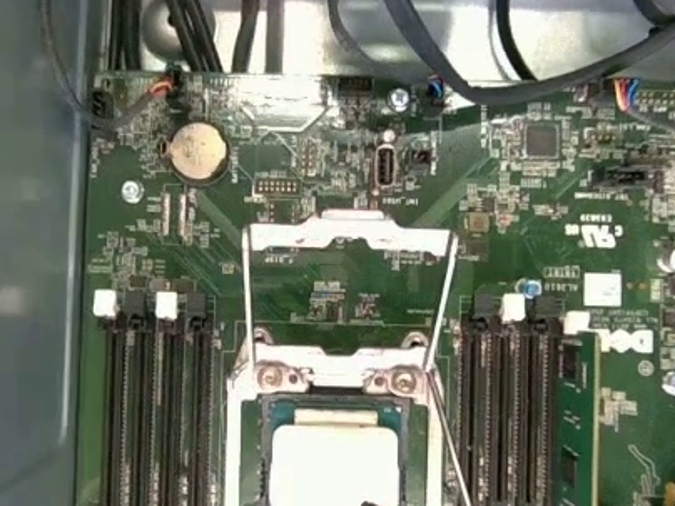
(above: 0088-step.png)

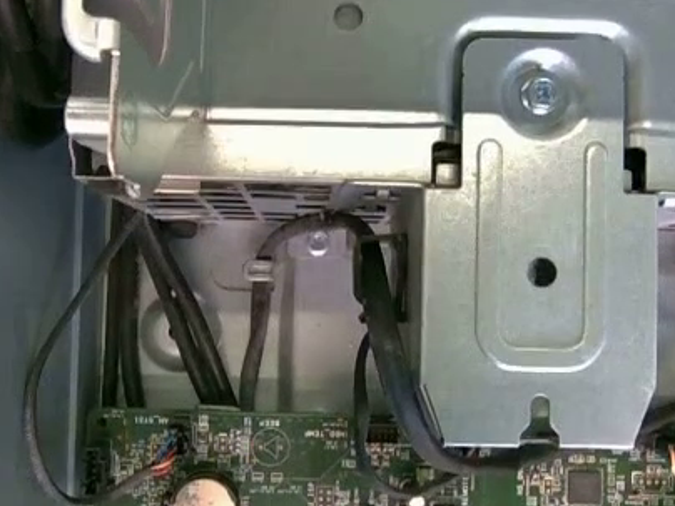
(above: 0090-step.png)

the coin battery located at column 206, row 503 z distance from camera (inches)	8.1
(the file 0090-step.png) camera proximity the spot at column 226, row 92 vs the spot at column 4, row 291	spot at column 226, row 92
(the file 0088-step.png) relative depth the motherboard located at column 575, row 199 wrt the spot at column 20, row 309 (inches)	2.2
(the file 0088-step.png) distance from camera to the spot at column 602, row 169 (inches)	9.4
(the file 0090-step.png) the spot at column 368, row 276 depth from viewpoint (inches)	6.1
